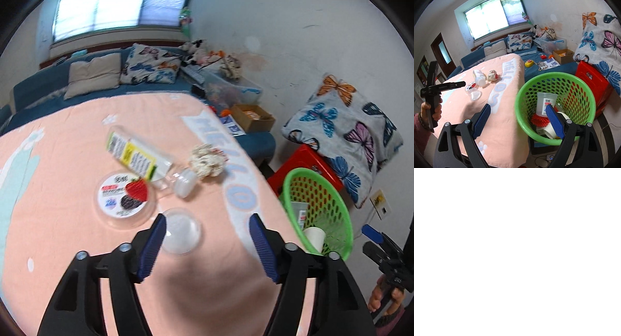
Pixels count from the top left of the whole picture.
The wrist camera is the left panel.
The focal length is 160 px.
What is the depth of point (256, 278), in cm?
17.7
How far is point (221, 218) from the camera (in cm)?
23.1
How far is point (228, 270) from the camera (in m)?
0.18
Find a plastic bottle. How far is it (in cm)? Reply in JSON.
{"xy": [145, 160], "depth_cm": 20.5}
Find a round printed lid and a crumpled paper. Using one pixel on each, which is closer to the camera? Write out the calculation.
Round printed lid: at (124, 198), depth ~ 19.4 cm
Crumpled paper: at (207, 162), depth ~ 24.0 cm
Comparison: 19.4 < 24.0
Closer to the camera: round printed lid
